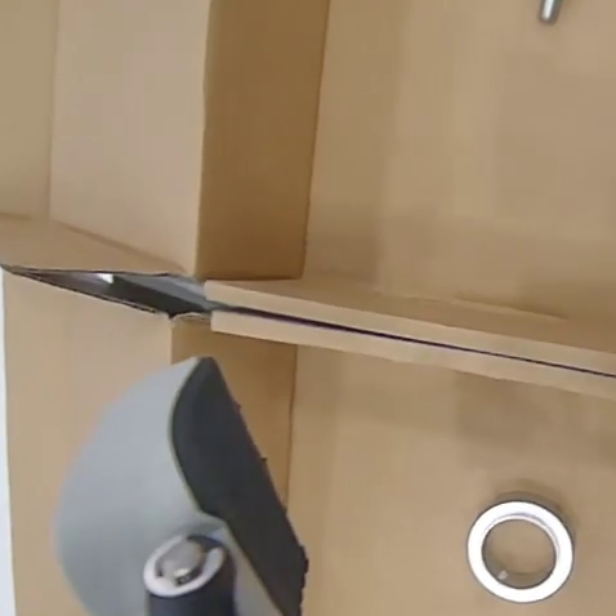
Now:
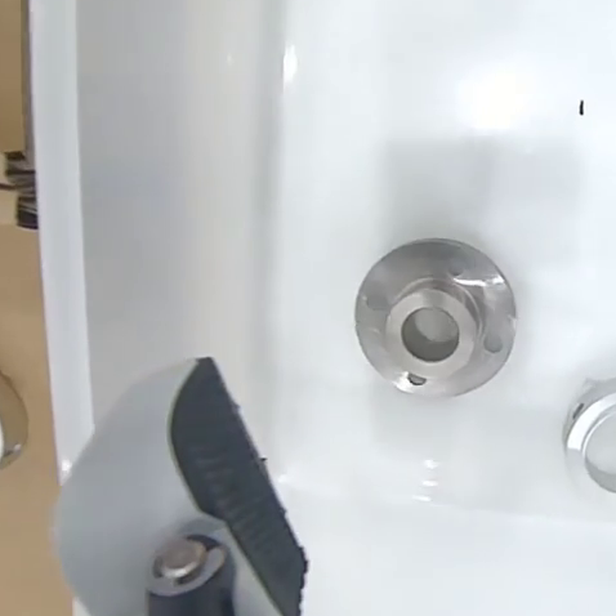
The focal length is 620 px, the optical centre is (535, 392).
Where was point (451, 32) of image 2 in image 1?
out of view
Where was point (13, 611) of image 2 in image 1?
out of view
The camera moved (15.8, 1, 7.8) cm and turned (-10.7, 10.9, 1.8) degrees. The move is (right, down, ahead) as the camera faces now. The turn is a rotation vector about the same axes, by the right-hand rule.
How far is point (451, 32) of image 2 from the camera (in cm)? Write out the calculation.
In image 1: out of view, so can't triangulate
Depth by eye ≈ 19.0 cm
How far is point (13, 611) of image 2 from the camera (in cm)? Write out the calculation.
In image 1: out of view, so can't triangulate
Depth by eye ≈ 25.9 cm
